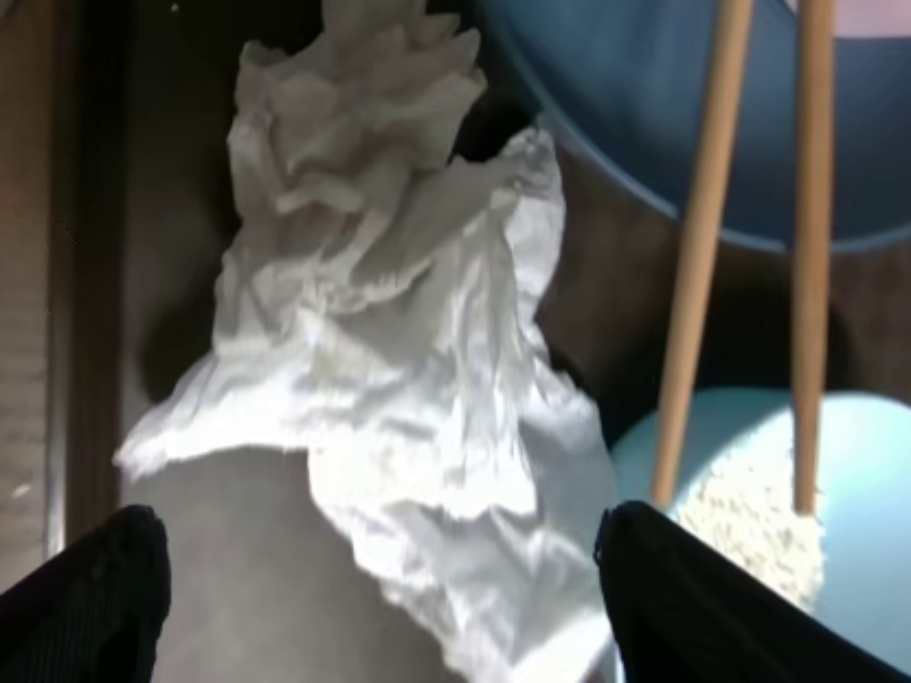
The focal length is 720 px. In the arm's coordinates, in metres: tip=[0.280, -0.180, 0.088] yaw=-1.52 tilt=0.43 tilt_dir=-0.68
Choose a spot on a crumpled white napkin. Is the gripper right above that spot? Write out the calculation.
Crumpled white napkin: pixel (387, 332)
Where the gripper would land: (291, 409)
Gap right in the image: about 0.021 m
Gap up in the image: about 0.016 m
Image right, in the arm's axes = (cos(yaw), sin(yaw)) = (cos(-1.52), sin(-1.52)) = (0.051, -0.999)
Image up, in the arm's axes = (-sin(yaw), cos(yaw)) = (0.999, 0.051)
Move = gap right * image right + gap up * image up = 0.021 * (0.051, -0.999) + 0.016 * (0.999, 0.051) = (0.017, -0.020) m
New position = tip + move = (0.280, -0.180) + (0.017, -0.020) = (0.297, -0.200) m
Length of the move = sqrt(0.017^2 + (-0.020)^2) = 0.026 m
Lined up (within 0.02 m)? 0.026 >= 0.02, so no
